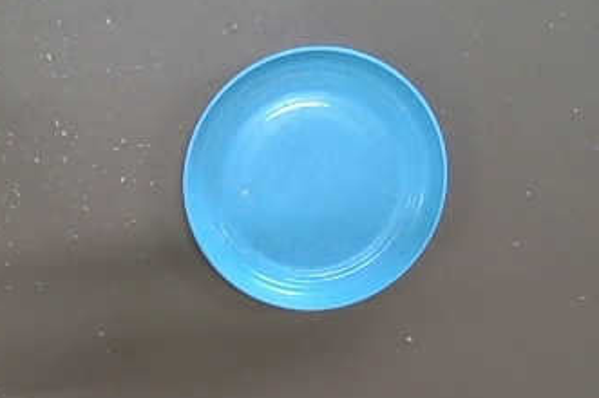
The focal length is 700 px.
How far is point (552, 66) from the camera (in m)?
0.528
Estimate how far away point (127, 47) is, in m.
0.519
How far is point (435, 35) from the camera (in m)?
0.521
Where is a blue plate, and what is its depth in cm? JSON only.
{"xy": [315, 158], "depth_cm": 53.7}
